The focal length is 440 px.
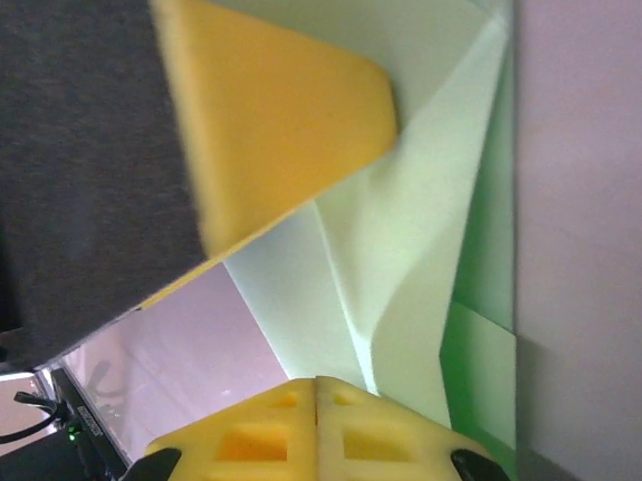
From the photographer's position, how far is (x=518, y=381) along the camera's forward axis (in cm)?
7.4

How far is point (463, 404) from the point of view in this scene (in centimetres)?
8.3

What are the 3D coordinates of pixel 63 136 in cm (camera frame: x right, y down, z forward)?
(-3.4, -1.4, 5.7)

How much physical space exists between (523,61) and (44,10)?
2.56 inches

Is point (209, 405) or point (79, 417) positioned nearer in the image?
point (209, 405)

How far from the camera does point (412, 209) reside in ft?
0.269

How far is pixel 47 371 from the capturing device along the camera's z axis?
430mm

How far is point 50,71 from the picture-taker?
56mm

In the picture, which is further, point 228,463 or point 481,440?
point 481,440

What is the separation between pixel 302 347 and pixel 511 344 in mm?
59

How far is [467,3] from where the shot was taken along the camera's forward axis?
0.067 meters

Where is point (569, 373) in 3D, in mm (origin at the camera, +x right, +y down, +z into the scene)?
(38, 20, 68)

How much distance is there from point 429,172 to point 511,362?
0.116ft

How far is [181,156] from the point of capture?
2.21 inches

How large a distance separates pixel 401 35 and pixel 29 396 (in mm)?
464

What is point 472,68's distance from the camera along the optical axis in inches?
2.70

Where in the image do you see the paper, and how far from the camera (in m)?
(424,200), 0.080 m
